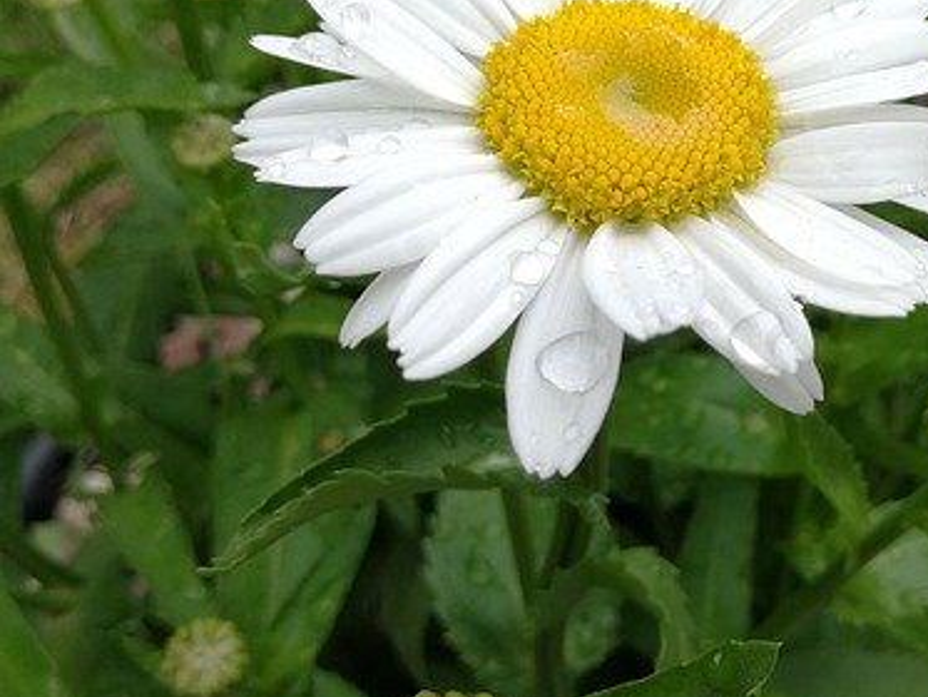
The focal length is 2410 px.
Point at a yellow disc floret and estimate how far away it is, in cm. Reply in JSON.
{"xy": [628, 110], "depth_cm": 23.7}
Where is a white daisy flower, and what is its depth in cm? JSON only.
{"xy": [625, 133], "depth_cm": 23.5}
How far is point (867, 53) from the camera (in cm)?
24.1
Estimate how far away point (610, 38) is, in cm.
24.5
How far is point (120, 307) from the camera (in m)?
0.397
